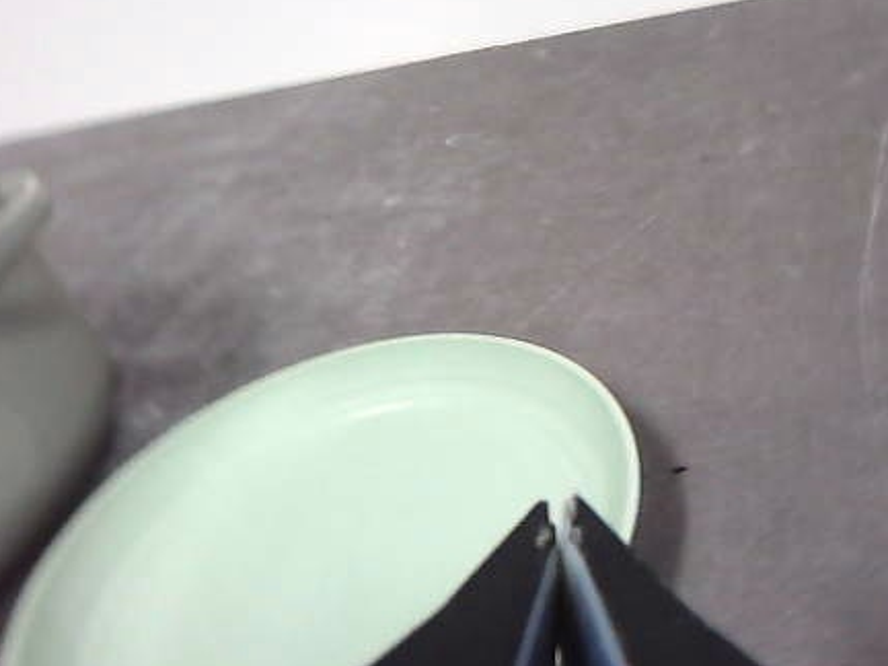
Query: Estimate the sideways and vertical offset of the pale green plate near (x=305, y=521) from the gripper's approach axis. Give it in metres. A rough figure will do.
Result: 0.09 metres left, 0.10 metres down
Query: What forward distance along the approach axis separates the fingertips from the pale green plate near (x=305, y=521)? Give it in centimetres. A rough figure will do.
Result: About 17 centimetres
